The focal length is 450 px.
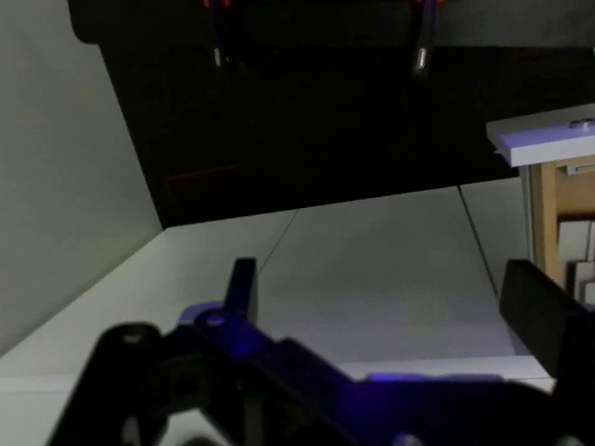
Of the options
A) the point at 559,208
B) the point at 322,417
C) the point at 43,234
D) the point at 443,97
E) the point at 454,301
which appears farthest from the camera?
the point at 443,97

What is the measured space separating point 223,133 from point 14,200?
23.80 inches

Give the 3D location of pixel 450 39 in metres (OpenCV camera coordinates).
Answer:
(0.149, -0.179, 0.446)

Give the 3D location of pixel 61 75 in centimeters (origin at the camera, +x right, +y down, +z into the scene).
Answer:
(-59.2, -37.0, 113.4)

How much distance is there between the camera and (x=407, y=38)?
0.455 metres

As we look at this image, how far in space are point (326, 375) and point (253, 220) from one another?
1.191 metres

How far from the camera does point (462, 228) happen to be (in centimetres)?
92.5

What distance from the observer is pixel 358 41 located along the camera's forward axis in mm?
472

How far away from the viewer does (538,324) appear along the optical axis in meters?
0.137

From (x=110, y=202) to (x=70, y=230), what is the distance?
7.36 inches

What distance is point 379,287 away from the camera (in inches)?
30.26

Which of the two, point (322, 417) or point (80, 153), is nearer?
point (322, 417)

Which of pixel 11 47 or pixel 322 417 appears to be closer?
pixel 322 417

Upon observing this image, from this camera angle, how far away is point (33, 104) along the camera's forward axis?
102.4 cm

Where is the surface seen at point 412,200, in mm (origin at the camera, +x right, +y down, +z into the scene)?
(289, -57, 1148)

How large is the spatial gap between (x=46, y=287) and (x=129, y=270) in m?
0.200

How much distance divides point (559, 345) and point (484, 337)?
1.671 ft

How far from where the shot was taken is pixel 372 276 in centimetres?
81.0

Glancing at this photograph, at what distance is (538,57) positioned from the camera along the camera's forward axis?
1123mm

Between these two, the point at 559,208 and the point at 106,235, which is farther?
the point at 106,235

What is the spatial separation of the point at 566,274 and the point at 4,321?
0.939m

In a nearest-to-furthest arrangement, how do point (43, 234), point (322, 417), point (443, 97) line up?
point (322, 417)
point (43, 234)
point (443, 97)

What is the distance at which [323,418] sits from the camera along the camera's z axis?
0.251 ft
